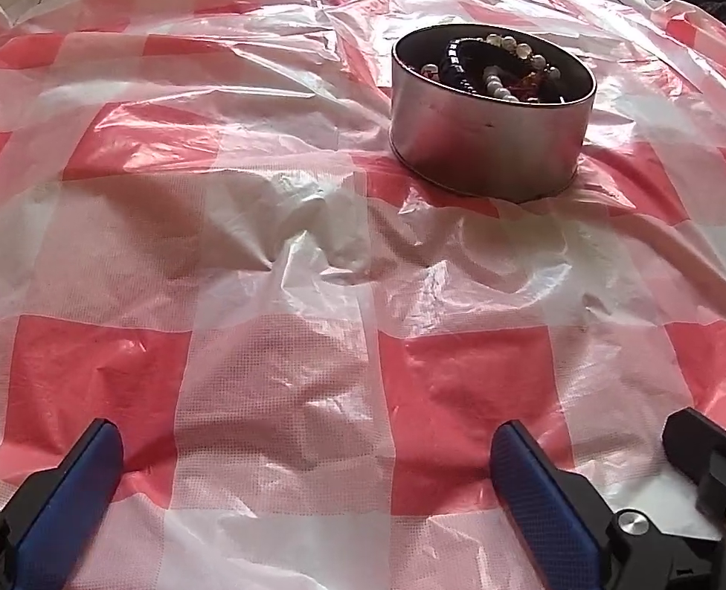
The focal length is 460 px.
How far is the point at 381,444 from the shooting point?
0.113 metres

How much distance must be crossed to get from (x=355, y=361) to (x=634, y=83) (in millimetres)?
283

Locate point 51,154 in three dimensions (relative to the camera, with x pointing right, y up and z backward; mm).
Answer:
(-126, 59, -151)

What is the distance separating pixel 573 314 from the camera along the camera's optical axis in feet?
0.482

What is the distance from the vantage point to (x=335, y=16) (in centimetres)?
28.3

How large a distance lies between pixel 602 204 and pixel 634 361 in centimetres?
7.9

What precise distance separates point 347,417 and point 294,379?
17 mm

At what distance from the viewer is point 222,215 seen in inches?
5.64

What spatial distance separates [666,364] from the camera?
0.137 meters

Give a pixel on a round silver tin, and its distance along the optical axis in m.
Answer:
(485, 140), 0.173 m

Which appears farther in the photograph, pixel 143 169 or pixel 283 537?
pixel 143 169

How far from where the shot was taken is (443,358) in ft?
0.440

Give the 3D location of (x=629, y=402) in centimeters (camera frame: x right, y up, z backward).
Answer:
(8.7, -3.4, -12.7)

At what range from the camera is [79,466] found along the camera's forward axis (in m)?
0.081

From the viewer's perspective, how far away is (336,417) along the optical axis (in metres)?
0.115

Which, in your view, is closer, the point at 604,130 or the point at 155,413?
the point at 155,413

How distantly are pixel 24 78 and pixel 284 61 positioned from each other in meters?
0.149

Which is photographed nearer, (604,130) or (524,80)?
(524,80)
